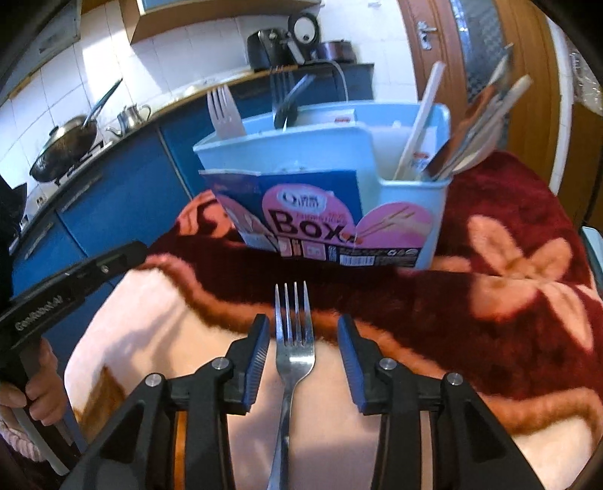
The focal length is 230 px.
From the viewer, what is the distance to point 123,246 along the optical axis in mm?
127

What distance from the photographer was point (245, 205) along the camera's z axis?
0.163m

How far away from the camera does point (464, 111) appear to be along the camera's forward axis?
0.811m

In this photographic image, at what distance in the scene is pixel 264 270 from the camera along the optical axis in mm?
196

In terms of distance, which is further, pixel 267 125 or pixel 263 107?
pixel 263 107

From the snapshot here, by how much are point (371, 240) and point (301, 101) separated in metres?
0.920

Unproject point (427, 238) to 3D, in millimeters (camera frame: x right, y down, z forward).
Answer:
(87, -16, 143)

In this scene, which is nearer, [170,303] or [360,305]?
[360,305]

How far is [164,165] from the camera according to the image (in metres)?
0.548

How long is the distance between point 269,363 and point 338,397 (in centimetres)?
5.0

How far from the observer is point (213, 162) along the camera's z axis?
15.9 cm

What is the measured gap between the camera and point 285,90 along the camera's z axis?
14.4 cm

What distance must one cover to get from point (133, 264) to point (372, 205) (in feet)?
0.541

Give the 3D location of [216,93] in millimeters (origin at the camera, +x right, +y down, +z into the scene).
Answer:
(-54, -106, 110)

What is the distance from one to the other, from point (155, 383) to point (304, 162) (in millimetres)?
133

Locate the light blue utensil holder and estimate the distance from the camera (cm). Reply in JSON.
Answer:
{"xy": [406, 203], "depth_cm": 12.1}

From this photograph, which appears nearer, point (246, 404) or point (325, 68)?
point (246, 404)

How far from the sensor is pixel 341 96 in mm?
939
